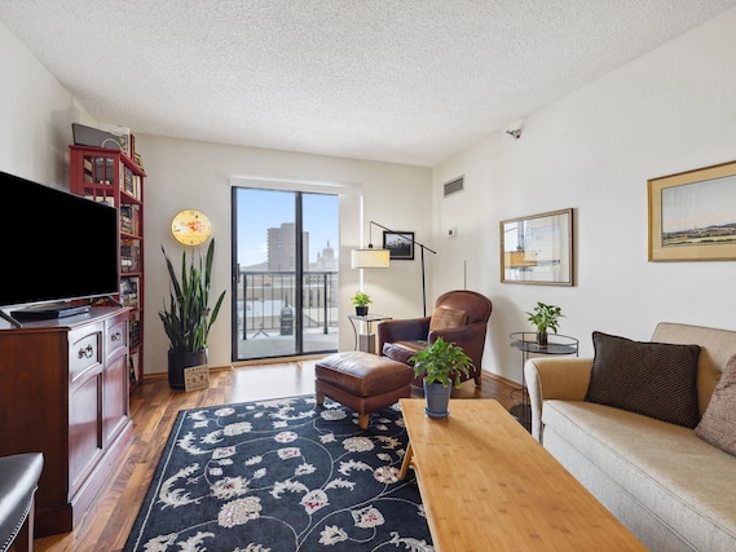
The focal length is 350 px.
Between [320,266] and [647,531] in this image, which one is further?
[320,266]

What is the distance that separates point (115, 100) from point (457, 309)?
3.59 meters

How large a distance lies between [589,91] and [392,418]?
295 centimetres

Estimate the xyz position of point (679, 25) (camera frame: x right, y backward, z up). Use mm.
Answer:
(1832, -2103, 1475)

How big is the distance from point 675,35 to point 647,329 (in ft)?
6.06

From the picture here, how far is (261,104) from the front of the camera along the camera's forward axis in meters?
3.04

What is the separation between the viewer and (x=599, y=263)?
2718 millimetres

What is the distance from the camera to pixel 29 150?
2.27 m

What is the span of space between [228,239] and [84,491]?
9.02 ft

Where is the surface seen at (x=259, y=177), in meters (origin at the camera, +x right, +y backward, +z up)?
(-1.27, -4.14, 1.15)

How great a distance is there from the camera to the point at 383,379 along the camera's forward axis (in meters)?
2.53

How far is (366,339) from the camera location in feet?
12.8

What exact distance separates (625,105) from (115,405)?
392cm

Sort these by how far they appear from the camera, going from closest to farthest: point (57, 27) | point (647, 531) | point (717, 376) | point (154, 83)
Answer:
point (647, 531) → point (717, 376) → point (57, 27) → point (154, 83)

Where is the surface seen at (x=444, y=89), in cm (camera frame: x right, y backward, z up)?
(61, -282, 148)

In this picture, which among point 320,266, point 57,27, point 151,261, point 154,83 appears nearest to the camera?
point 57,27

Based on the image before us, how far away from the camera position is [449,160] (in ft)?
15.0

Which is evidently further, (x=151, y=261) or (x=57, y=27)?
(x=151, y=261)

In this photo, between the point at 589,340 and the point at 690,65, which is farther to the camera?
the point at 589,340

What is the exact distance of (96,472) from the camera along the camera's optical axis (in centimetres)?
179

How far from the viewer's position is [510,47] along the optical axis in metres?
2.28

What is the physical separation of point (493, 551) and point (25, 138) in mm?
3244

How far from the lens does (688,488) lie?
3.89 ft
